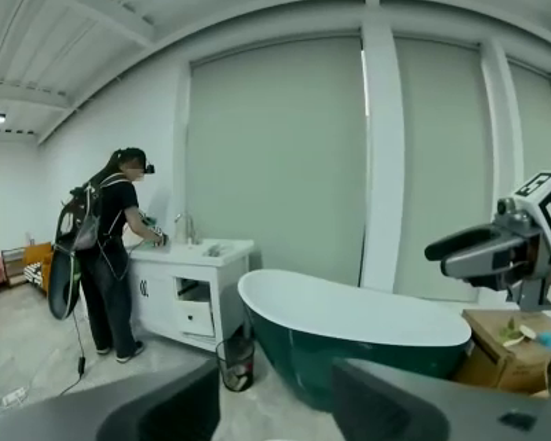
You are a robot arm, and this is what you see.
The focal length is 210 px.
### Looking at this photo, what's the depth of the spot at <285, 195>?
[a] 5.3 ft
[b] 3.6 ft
[a]

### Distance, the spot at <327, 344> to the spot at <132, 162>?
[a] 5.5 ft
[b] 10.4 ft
[a]

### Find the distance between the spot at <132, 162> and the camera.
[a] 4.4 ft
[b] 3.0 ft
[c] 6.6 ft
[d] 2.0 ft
[a]

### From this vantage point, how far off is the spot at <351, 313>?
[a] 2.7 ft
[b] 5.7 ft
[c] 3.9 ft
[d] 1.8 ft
[c]

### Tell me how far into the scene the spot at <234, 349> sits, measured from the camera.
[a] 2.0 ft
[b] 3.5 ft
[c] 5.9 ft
[b]

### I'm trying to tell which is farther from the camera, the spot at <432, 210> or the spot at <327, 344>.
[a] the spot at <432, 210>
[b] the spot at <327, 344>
[a]

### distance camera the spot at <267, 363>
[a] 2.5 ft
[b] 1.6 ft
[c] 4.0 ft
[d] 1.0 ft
[c]

